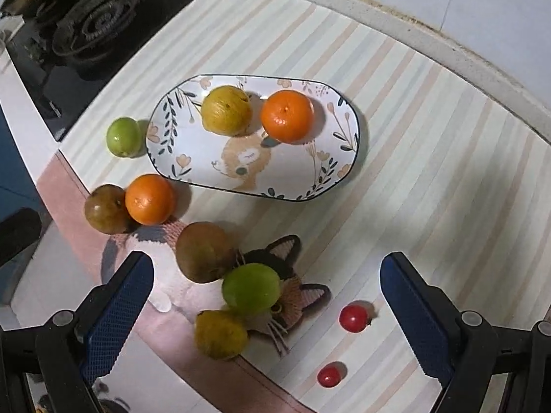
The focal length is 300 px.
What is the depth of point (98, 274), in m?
0.365
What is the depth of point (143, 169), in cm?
40.4
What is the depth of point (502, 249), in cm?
27.9
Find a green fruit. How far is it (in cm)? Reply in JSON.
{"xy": [249, 288], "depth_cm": 28.1}
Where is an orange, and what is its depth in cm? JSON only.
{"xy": [288, 111], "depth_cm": 33.0}
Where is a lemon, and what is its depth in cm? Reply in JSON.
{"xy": [225, 111], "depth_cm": 33.7}
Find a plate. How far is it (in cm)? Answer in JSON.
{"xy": [247, 164], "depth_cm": 36.9}
